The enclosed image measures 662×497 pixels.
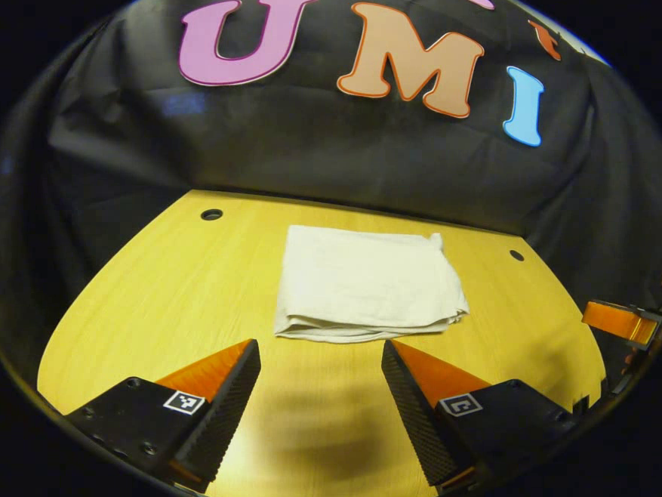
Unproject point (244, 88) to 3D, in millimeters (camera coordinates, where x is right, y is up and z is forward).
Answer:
(-166, 351, 349)

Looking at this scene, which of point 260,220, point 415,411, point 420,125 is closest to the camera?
point 415,411

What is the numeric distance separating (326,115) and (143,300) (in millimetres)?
518

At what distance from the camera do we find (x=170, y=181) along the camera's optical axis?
20.07 inches

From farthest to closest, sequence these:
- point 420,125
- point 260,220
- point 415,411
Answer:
point 260,220
point 420,125
point 415,411

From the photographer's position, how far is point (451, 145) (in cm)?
44.6

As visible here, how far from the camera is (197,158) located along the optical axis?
1.534 feet

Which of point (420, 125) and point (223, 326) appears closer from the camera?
point (223, 326)

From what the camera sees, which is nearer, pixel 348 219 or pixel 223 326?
pixel 223 326

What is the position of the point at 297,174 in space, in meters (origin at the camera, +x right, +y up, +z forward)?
(-0.075, 0.186, 0.511)

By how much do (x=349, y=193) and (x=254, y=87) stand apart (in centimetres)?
34.3

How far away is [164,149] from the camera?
1.425 feet

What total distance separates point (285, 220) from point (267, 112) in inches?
11.31

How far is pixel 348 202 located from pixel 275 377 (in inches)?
17.63

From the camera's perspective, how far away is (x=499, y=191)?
52.4 centimetres

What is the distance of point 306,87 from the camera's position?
359mm

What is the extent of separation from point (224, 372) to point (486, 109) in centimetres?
65.3

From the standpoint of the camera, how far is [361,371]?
0.300 meters

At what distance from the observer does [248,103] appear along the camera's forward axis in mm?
376

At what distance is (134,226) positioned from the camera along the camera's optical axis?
1.844 feet

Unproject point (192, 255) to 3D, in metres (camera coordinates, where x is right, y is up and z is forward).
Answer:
(-0.279, -0.017, 0.433)

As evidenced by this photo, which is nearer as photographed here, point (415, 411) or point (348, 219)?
point (415, 411)

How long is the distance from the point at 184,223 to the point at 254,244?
0.681 feet
